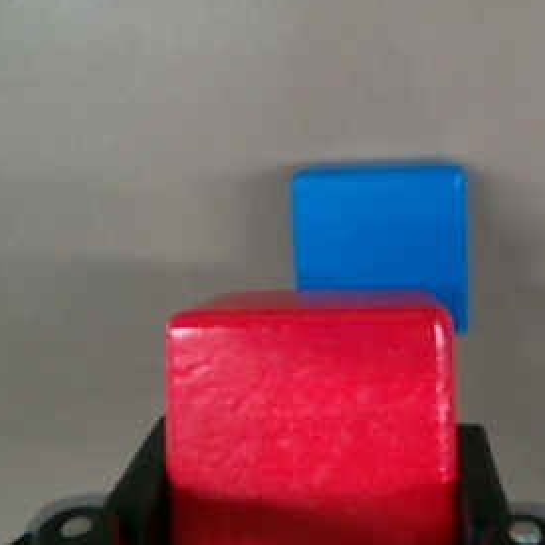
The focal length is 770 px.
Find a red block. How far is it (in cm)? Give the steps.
Position in the image: (308, 399)
Edge pixels: (167, 443), (454, 443)
Apparent span = 454 - 167 = 287 px
Physical span ~ 5.0 cm
Depth = focal length * physical span / apparent span = 770 * 5.0 / 287 = 13.4 cm
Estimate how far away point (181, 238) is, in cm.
27.3
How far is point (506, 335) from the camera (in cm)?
27.3
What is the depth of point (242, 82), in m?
0.27
